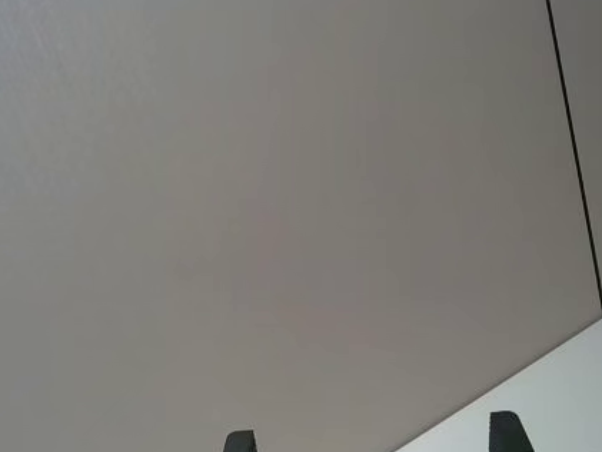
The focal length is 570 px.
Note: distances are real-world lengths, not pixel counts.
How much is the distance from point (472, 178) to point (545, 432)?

19.6 cm.

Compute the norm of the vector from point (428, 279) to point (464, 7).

20.4 cm.

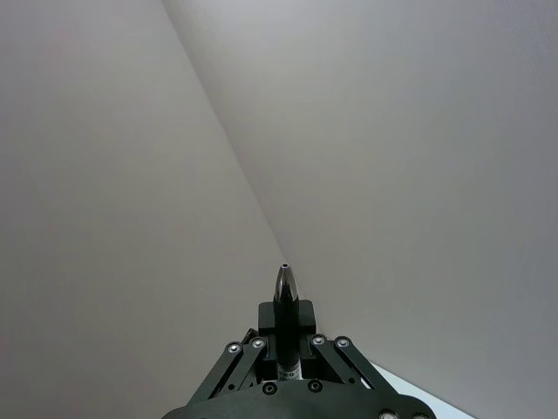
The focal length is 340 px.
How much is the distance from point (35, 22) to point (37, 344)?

62.1 cm.

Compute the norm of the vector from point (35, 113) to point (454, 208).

74.1 cm.

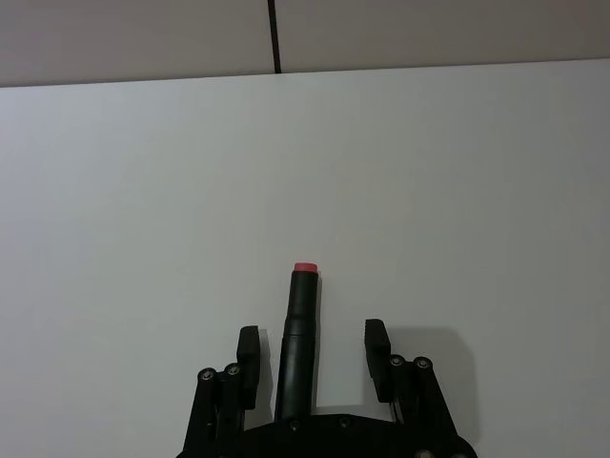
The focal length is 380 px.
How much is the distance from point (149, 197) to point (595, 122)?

27.8 cm.

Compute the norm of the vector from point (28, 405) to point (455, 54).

33.2 cm.

